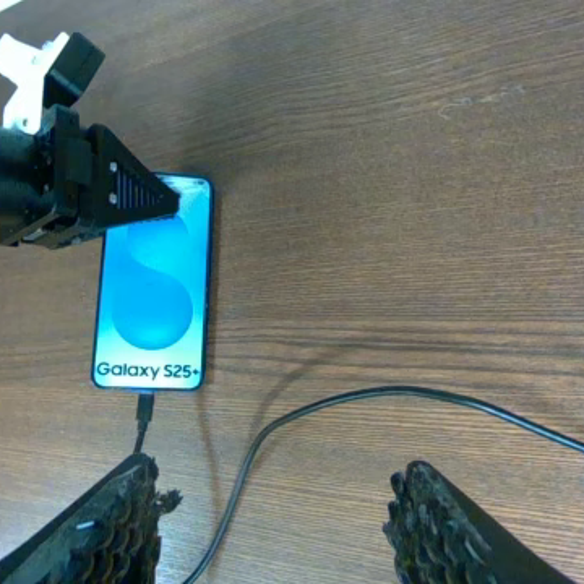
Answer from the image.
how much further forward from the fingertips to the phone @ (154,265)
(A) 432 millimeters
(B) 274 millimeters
B
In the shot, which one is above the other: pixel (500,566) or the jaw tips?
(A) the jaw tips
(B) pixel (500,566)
A
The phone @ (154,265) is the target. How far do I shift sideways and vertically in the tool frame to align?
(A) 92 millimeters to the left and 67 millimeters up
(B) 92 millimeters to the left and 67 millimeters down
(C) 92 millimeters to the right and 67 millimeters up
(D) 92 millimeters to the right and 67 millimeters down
B
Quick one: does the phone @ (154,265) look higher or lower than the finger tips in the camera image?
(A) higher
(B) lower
A
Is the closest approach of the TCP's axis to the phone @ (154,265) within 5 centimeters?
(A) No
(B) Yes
A
